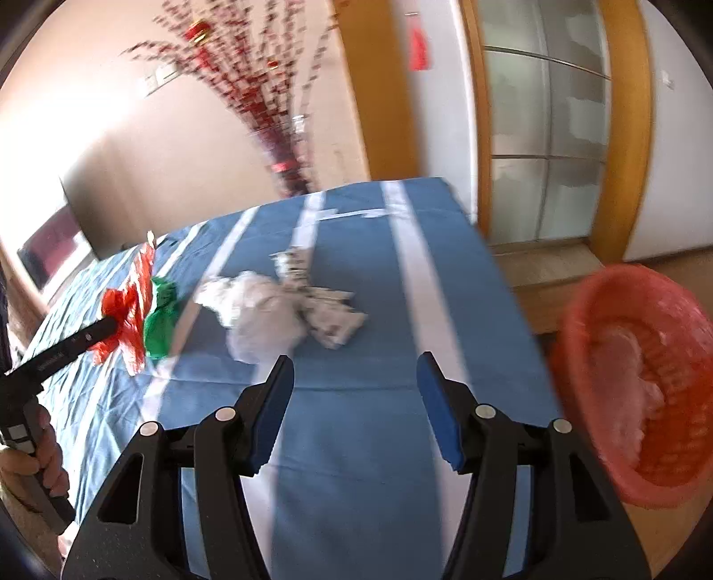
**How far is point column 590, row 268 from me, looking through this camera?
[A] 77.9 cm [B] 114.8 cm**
[B]

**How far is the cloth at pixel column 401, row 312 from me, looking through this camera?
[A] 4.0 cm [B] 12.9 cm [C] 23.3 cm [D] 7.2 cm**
[C]

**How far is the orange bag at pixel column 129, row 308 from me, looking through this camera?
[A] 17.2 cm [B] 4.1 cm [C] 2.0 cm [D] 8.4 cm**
[A]

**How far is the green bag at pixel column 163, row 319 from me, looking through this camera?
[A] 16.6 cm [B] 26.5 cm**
[B]

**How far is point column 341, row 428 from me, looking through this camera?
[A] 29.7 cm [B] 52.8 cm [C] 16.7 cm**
[C]

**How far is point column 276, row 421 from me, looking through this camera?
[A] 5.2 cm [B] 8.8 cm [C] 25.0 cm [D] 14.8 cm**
[B]

